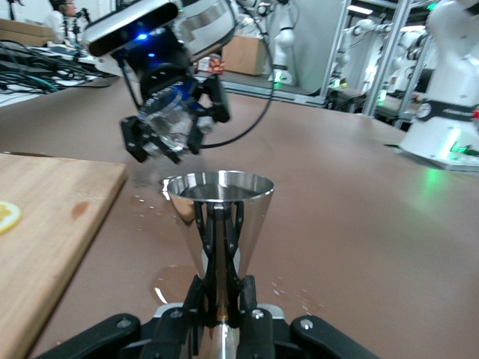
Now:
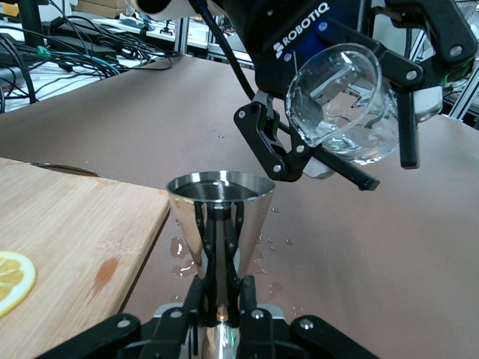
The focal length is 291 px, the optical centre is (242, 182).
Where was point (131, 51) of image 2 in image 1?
[67, 73]
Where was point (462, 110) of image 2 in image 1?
[370, 110]
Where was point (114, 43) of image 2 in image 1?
[49, 64]
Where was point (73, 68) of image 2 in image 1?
[8, 86]
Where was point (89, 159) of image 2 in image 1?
[45, 151]
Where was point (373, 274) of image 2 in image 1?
[294, 207]
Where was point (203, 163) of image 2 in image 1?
hidden
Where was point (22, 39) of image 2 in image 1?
out of view
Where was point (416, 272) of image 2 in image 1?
[327, 205]
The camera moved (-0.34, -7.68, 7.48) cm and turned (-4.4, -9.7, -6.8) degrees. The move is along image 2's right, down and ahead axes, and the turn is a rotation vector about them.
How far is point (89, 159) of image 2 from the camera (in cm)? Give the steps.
Match in image 1: (45, 151)
Lens distortion: small
Corrected for the turn = (45, 151) rotated by (4.4, 9.7, 6.8) degrees = (114, 113)
Parallax in y = 113 - 159 = -46 px
Pixels from centre = 113 - 182 = -69 px
Depth = (focal length * move down - pixels from centre * move ahead) / parallax = (291 * (-7.68) - (-69) * 7.48) / (-46) = (-2234.88 - (-516.12)) / (-46) = -1718.76 / (-46) = 37.4 cm
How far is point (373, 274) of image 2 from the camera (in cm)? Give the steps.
Match in image 1: (294, 207)
Lens distortion: small
Corrected for the turn = (294, 207) rotated by (4.4, 9.7, 6.8) degrees = (344, 194)
Parallax in y = 194 - 274 = -80 px
Pixels from centre = 194 - 182 = 12 px
Depth = (focal length * move down - pixels from centre * move ahead) / parallax = (291 * (-7.68) - 12 * 7.48) / (-80) = (-2234.88 - 89.76) / (-80) = -2324.64 / (-80) = 29.1 cm
